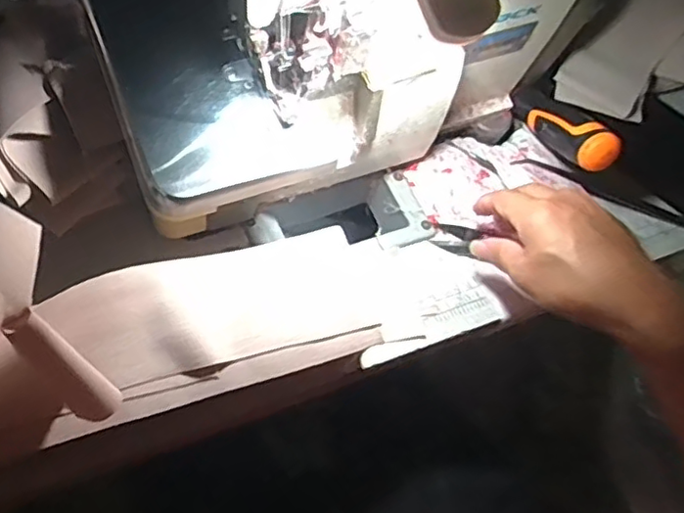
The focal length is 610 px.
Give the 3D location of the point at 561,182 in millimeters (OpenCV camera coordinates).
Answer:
(161, -59, 519)

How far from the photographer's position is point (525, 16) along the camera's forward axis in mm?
437

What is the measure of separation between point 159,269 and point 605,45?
42.0 cm

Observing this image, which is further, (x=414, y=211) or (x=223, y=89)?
(x=414, y=211)

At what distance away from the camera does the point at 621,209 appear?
537mm

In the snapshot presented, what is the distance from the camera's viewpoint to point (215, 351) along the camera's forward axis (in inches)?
13.98

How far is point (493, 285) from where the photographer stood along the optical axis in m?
0.483

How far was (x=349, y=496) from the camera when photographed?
1.756ft

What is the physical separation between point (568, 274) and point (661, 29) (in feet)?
0.929

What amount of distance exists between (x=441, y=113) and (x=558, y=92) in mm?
156

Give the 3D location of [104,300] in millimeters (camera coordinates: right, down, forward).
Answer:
(-136, 25, 330)

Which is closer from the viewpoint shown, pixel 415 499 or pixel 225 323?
pixel 225 323

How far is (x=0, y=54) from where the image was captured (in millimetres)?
379

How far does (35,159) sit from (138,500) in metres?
0.300

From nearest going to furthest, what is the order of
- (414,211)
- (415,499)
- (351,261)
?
(351,261) → (414,211) → (415,499)

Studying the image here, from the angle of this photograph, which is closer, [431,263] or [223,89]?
[223,89]

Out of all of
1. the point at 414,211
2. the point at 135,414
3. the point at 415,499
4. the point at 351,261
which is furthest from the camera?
the point at 415,499

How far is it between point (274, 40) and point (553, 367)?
1.558 feet

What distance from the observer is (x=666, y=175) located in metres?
0.582

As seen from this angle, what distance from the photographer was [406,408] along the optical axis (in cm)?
60.6

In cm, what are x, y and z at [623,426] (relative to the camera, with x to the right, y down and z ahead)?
(18.7, 11.6, 48.8)

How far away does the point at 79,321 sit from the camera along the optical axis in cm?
32.3

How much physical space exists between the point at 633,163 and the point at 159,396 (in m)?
0.447
